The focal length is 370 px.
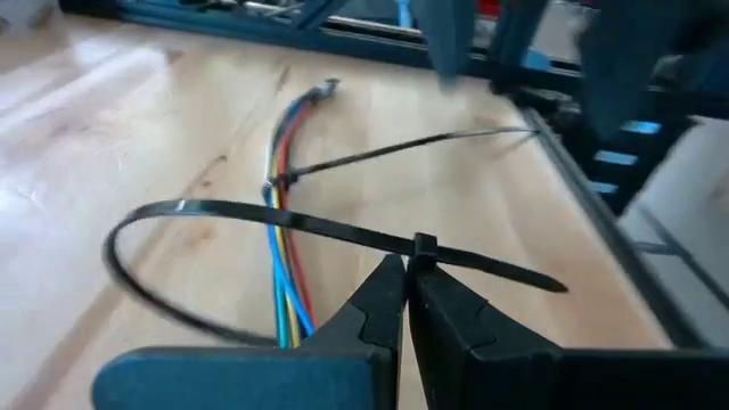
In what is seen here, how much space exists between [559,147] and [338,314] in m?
0.294

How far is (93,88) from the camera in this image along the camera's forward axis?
0.266 meters

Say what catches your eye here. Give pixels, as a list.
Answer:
- looped ziptie (285, 222)

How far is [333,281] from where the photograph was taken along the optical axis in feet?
0.531

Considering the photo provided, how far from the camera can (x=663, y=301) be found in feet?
0.591

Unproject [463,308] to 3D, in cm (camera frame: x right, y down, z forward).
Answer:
(1.9, 1.9, 7.1)

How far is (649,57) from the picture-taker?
0.368ft

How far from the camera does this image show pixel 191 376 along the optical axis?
35mm

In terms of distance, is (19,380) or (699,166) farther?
(699,166)

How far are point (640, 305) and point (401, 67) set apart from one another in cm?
31.7

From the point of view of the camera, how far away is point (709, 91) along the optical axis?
16.31 inches

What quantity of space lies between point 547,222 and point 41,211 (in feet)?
0.860

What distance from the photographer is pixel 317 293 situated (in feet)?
0.511

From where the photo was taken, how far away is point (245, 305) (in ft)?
0.479

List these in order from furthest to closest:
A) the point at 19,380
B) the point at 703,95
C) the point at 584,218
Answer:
1. the point at 703,95
2. the point at 584,218
3. the point at 19,380

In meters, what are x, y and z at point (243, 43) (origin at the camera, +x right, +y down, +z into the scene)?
(-0.130, -0.173, 0.386)

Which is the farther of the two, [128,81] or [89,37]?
[89,37]

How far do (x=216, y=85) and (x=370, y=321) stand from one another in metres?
0.290
